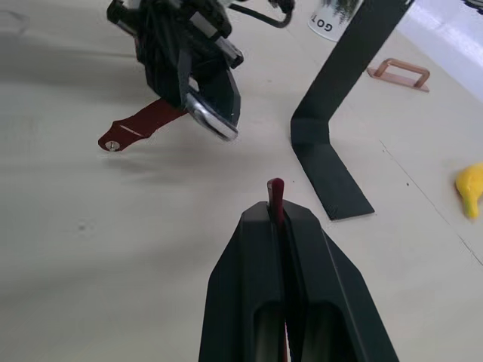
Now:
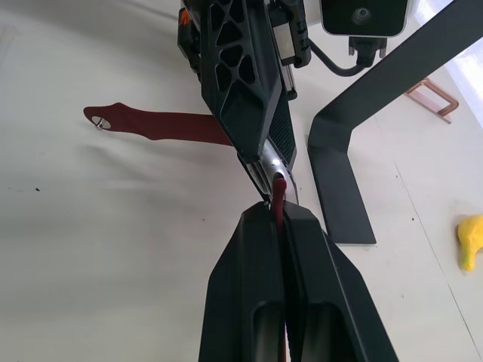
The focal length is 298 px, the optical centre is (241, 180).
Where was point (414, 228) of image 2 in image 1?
[411, 192]
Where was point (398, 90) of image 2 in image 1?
[352, 78]
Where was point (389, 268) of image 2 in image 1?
[393, 231]
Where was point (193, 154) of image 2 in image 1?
[194, 175]
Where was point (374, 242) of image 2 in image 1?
[373, 211]
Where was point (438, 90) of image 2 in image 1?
[406, 65]
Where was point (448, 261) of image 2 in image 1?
[452, 214]
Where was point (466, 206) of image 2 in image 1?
[460, 161]
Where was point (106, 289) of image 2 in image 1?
[150, 292]
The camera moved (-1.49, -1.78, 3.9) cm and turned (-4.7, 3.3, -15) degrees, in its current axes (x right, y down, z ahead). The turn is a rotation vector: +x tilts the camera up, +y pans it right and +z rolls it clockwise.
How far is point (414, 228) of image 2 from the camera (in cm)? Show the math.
In image 1: (411, 192)
Lens distortion: small
Corrected for the turn = (411, 192) rotated by (4.7, -3.3, 15) degrees = (383, 208)
Disparity in x = 383 - 414 = -31 px
Pixels from centre = 383 - 241 = 142 px
Depth = (focal length * move right - pixels from centre * move ahead) / disparity = (298 * (-1.49) - 142 * 3.9) / (-31) = (-444.02 - 553.8) / (-31) = -997.82 / (-31) = 32.2 cm
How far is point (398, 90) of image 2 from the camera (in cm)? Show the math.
In image 1: (352, 78)
Lens distortion: small
Corrected for the turn = (352, 78) rotated by (4.7, -3.3, 15) degrees = (361, 83)
Disparity in x = 361 - 398 = -37 px
Pixels from centre = 361 - 241 = 120 px
Depth = (focal length * move right - pixels from centre * move ahead) / disparity = (298 * (-1.49) - 120 * 3.9) / (-37) = (-444.02 - 468) / (-37) = -912.02 / (-37) = 24.6 cm
